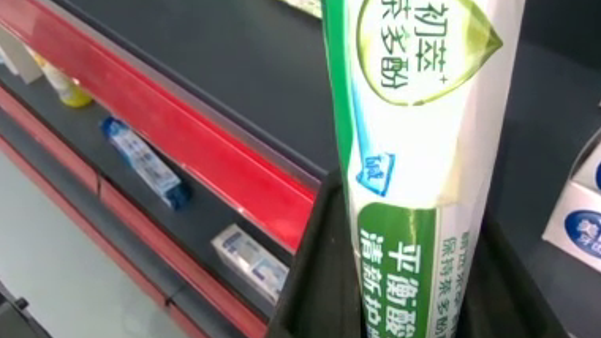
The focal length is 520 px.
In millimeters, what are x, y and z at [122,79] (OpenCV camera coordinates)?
(-118, -60, 369)

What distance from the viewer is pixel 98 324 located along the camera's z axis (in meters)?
1.405

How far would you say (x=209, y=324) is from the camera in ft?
3.898

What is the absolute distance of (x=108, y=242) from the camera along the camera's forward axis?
4.667 feet

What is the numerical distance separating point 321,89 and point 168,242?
0.581m

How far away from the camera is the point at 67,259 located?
1.535 metres

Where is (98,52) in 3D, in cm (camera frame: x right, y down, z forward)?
(-13.8, -8.0, 38.2)

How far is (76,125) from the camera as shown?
0.991 meters

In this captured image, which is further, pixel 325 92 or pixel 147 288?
pixel 147 288

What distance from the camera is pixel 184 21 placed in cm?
38.4

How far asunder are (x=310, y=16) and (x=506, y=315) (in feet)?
1.019

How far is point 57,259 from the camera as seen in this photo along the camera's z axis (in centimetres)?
154.2

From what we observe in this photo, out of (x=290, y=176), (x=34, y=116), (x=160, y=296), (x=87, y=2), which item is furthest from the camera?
(x=160, y=296)

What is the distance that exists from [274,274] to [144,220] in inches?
11.87

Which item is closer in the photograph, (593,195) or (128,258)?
(593,195)

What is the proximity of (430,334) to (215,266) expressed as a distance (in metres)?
0.701

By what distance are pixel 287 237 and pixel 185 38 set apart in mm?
168

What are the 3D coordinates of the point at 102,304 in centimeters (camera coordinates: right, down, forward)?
(-52.8, 36.6, 143.6)

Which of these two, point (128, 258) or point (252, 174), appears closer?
point (252, 174)

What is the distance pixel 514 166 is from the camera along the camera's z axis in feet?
0.843

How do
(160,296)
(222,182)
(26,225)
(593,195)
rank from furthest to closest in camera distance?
(26,225) > (160,296) > (222,182) > (593,195)

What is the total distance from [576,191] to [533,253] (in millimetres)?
44

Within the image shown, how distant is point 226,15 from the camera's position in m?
0.380
